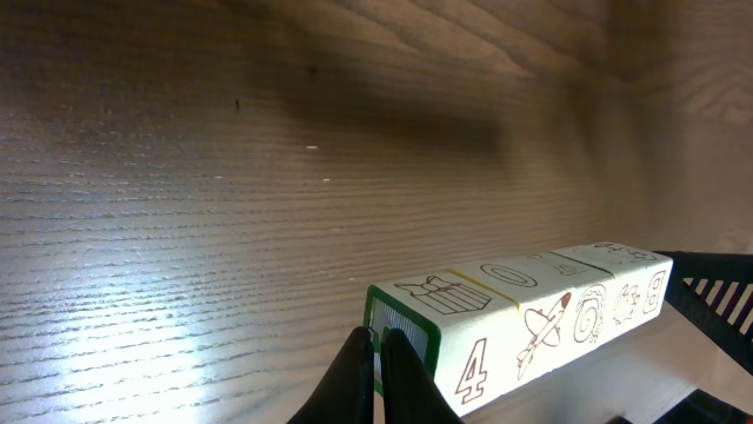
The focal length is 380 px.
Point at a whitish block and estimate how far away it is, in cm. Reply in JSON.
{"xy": [500, 318], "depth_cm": 10.6}
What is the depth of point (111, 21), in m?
0.131
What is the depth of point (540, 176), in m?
0.287
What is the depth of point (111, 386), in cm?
15.6
